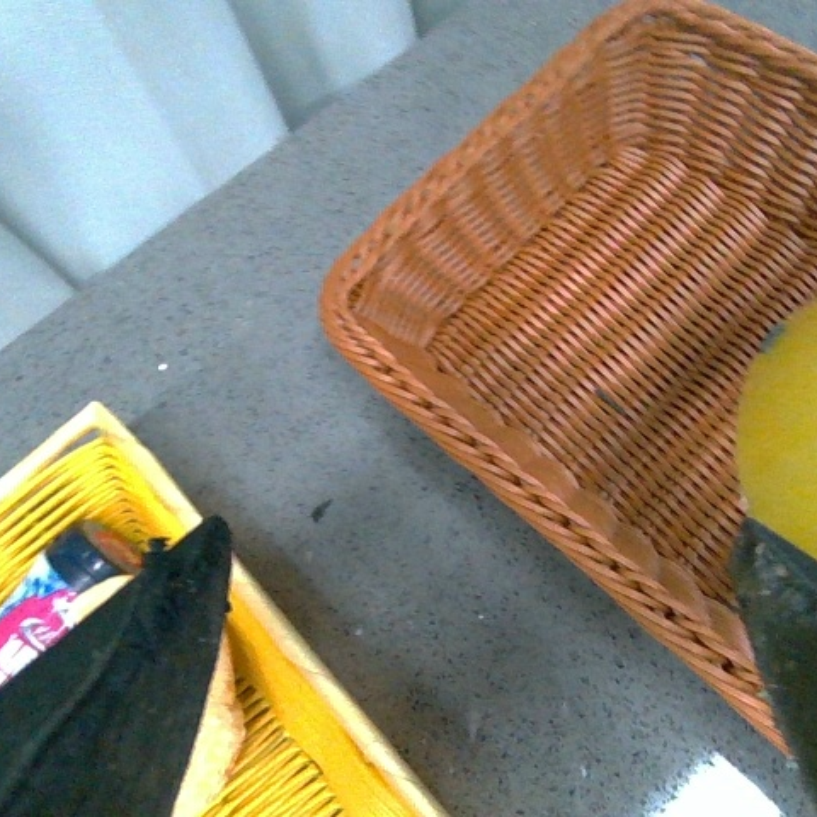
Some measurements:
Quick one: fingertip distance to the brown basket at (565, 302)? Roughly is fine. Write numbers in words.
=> twenty-six centimetres
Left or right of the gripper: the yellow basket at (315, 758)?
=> left
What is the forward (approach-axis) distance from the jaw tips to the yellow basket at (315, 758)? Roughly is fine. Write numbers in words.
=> nine centimetres
